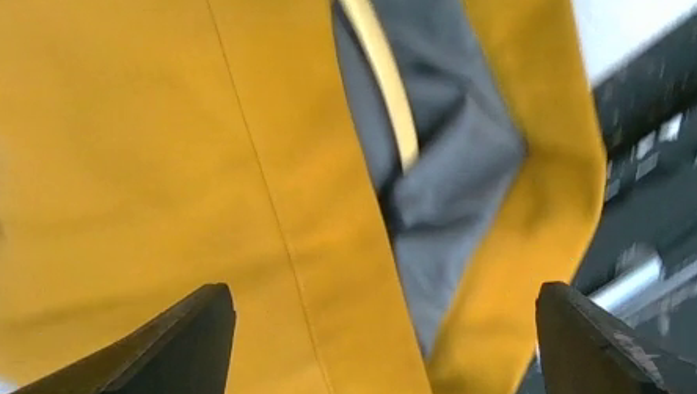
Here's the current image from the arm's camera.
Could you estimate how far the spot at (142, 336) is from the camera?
The camera is separated from the spot at (142, 336) by 0.110 meters.
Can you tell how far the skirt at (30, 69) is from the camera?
The scene depth at the skirt at (30, 69) is 0.209 meters.
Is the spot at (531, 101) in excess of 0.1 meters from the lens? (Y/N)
Y.
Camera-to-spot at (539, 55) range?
The estimated depth of the spot at (539, 55) from the camera is 0.241 meters.
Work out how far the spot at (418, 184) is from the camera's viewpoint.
The range from the camera to the spot at (418, 184) is 0.264 meters.
